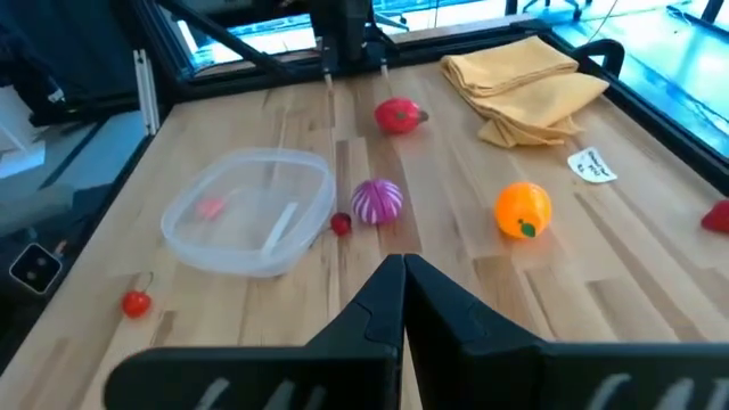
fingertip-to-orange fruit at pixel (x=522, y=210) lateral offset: right by 13.4cm
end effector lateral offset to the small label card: right by 25.1cm
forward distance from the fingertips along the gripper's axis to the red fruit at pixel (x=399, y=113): 44.4cm
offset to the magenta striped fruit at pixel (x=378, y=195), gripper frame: left by 0.3cm, down by 7.5cm, forward by 28.7cm
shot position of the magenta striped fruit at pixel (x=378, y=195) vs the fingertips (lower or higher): higher
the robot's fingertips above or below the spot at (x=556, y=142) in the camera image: below
